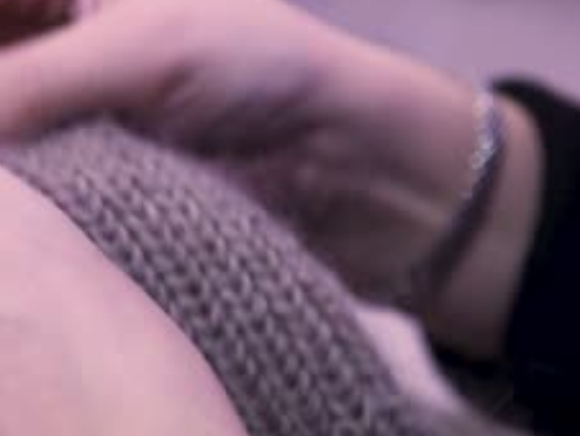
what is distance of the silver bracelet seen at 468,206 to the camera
Somewhere near 0.501 m.

